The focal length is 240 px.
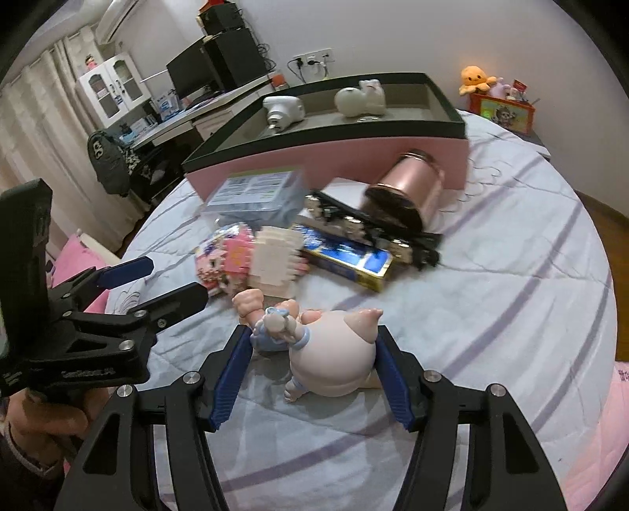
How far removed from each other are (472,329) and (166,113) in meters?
2.571

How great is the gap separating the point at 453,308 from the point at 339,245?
0.260 feet

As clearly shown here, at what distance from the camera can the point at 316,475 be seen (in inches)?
3.33

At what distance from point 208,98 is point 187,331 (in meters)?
1.662

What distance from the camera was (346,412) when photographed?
0.102 metres

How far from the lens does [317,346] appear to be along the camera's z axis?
0.095 meters

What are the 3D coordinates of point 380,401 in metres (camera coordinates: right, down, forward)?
(0.034, 0.063, 0.100)

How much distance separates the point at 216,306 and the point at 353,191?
0.424 ft

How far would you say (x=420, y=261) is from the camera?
0.130m

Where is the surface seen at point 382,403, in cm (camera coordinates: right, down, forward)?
(3.5, 6.4, 10.0)

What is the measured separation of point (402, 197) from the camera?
13.2cm

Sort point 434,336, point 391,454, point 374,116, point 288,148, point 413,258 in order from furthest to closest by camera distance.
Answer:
point 374,116 > point 288,148 > point 413,258 > point 434,336 > point 391,454

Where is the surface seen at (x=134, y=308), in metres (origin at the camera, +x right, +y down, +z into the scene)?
(-0.094, 0.021, 0.104)

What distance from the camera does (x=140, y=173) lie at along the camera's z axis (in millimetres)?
1391

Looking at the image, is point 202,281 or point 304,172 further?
point 304,172

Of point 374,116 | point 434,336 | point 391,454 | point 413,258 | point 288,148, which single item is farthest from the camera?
point 374,116

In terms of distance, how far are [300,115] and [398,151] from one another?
0.770 feet

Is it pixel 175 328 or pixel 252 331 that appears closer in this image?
pixel 252 331

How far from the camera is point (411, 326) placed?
118 mm

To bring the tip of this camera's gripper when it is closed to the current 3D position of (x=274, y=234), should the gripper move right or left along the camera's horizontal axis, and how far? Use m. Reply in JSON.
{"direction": "left", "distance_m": 0.022}

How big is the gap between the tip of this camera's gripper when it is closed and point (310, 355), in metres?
0.035

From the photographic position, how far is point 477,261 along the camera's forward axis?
0.410 ft

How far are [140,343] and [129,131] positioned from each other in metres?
2.637

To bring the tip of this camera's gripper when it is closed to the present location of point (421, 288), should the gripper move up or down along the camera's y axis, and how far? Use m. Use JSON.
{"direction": "up", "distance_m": 0.026}

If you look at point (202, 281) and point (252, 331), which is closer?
point (252, 331)

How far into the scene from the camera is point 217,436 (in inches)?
4.19

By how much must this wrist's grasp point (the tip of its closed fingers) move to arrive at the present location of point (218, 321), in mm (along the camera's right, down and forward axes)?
(-64, -1, 26)
